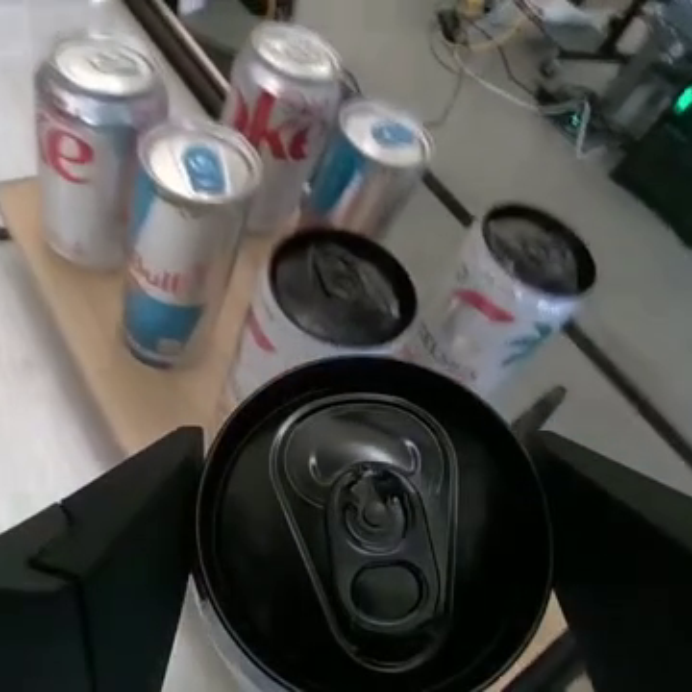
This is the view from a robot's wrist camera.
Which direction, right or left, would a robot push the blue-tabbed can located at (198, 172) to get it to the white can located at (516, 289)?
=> right
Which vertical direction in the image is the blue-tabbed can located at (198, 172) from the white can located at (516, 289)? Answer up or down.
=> up
